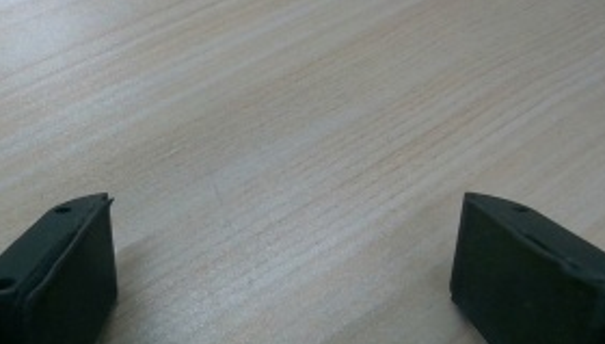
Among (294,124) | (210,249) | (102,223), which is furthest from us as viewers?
(294,124)

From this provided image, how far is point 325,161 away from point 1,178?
8.3cm

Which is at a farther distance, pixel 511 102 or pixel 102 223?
pixel 511 102

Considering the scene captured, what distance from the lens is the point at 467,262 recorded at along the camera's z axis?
0.296 ft

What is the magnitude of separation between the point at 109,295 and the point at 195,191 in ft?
0.111

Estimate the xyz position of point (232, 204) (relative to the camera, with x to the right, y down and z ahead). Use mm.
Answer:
(-17, 8, 114)

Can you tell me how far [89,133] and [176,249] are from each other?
4.2 centimetres

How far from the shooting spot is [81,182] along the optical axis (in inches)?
4.40

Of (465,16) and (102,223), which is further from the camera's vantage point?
(465,16)

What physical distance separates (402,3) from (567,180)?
0.074 m

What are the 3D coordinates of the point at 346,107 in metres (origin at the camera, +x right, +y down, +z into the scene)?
(0.012, -0.018, 0.134)

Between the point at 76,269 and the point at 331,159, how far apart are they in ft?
0.235

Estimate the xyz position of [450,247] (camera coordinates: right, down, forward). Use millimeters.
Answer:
(35, 18, 115)

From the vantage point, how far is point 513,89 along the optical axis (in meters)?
0.143

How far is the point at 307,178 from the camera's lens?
0.395 ft

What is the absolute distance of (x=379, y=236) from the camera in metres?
0.114

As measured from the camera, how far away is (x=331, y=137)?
128 mm

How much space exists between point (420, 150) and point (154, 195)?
0.230 feet

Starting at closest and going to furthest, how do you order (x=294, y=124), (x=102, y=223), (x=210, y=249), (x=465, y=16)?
(x=102, y=223)
(x=210, y=249)
(x=294, y=124)
(x=465, y=16)

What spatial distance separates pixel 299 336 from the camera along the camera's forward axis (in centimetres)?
10.0

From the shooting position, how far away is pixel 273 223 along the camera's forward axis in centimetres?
11.2

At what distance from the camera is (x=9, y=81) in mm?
126

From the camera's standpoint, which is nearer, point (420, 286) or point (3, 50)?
point (420, 286)
